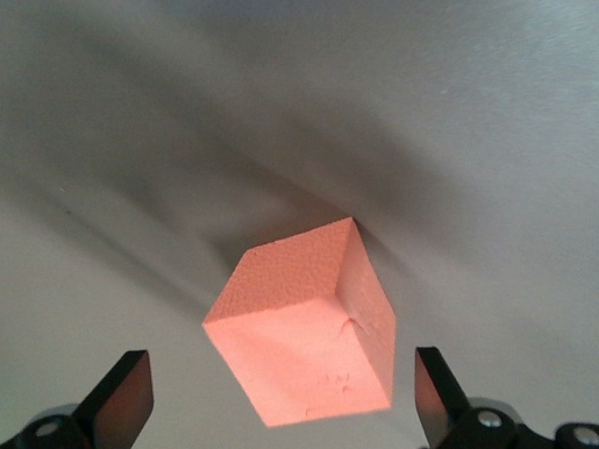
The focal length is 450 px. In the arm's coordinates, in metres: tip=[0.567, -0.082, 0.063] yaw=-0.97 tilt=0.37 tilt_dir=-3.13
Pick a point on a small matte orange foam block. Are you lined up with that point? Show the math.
Small matte orange foam block: at (300, 322)
Spot straight below the gripper: (293, 348)
Error right in the image: about 0.003 m
Error up in the image: about 0.012 m
Image right, in the arm's axes = (cos(yaw), sin(yaw)) = (cos(-0.97), sin(-0.97)) = (0.565, -0.825)
Image up, in the arm's axes = (-sin(yaw), cos(yaw)) = (0.825, 0.565)
Move = error right * image right + error up * image up = 0.003 * (0.565, -0.825) + 0.012 * (0.825, 0.565) = (0.012, 0.004) m
Goal = tip + move = (0.567, -0.082) + (0.012, 0.004) = (0.579, -0.078) m
Length of the move = sqrt(0.012^2 + 0.004^2) = 0.013 m
Lined up (within 0.02 m)? 0.013 < 0.02, so yes
